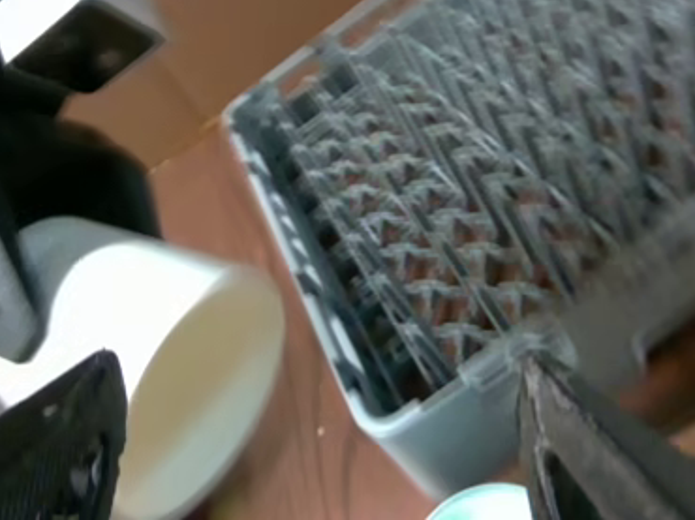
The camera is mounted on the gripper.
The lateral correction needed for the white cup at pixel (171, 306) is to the left.
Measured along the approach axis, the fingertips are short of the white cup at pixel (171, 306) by 4.5 centimeters.
